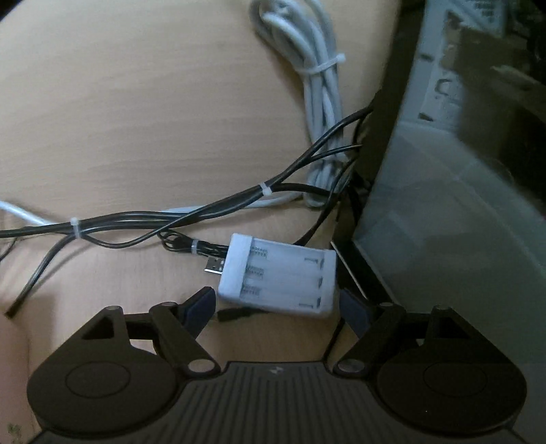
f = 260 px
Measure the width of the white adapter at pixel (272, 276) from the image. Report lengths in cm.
4.9 centimeters
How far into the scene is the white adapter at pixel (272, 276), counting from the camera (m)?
0.174 meters
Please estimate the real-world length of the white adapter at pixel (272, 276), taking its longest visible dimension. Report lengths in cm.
8.0 centimeters
